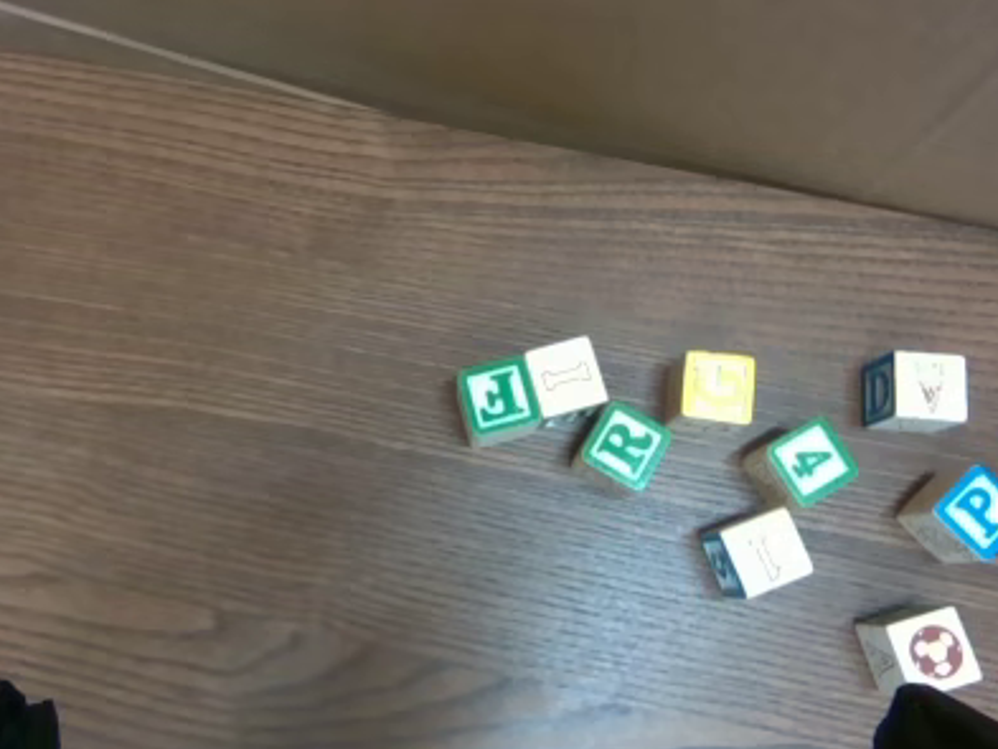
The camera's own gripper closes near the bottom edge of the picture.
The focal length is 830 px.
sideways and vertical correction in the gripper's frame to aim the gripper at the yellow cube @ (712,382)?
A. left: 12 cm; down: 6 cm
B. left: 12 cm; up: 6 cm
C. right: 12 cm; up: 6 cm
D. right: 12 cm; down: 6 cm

D

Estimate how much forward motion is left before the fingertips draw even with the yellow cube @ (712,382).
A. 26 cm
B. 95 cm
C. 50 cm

A

